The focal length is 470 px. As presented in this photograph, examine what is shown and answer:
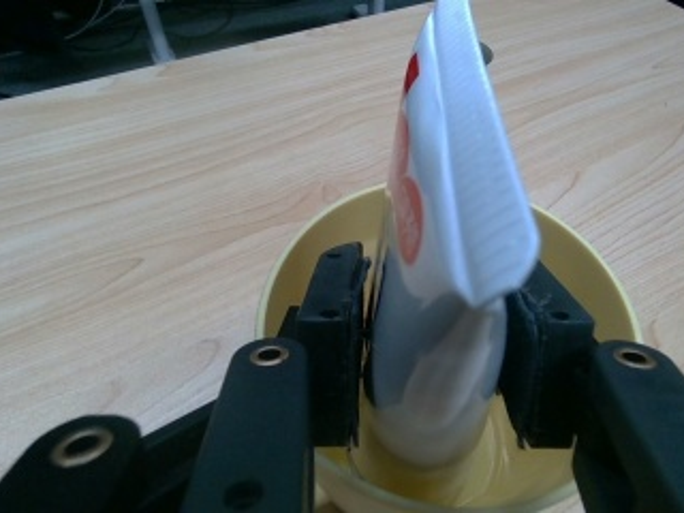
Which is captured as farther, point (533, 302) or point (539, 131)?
point (539, 131)

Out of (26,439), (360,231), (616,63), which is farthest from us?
(616,63)

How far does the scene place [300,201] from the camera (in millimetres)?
263

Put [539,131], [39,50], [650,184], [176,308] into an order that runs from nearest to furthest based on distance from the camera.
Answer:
[176,308]
[650,184]
[539,131]
[39,50]

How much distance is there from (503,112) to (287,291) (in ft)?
0.91

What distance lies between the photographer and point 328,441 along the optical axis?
0.08m

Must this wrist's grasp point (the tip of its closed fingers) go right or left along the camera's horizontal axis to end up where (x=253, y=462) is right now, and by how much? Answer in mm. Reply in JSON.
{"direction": "left", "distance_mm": 29}

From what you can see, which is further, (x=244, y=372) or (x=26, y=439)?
(x=26, y=439)

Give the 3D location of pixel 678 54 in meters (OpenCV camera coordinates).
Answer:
(0.285, -0.171, 0.369)

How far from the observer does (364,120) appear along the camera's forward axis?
0.31 meters

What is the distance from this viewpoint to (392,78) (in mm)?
341

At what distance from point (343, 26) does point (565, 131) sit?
202 mm

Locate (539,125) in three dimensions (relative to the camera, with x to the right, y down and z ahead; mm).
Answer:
(136, -90, 308)

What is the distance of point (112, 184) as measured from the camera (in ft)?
0.89

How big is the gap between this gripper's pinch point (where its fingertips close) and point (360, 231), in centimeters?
2.0

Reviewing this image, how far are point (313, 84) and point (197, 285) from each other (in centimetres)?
17.9

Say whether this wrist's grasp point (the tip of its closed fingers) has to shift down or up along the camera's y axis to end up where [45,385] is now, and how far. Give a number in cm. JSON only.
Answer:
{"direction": "down", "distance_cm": 4.6}

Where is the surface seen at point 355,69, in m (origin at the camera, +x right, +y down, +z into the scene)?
(0.011, -0.140, 0.347)

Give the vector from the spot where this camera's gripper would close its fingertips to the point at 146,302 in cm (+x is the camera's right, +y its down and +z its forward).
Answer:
(-10.9, 1.4, 11.2)

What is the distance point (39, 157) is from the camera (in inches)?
11.28

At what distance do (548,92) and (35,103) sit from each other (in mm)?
353

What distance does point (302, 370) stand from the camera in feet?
0.23

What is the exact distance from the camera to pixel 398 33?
382mm

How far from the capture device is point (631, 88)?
0.34 meters

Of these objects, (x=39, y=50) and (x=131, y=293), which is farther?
(x=39, y=50)

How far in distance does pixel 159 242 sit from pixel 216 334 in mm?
65

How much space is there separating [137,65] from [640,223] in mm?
1595
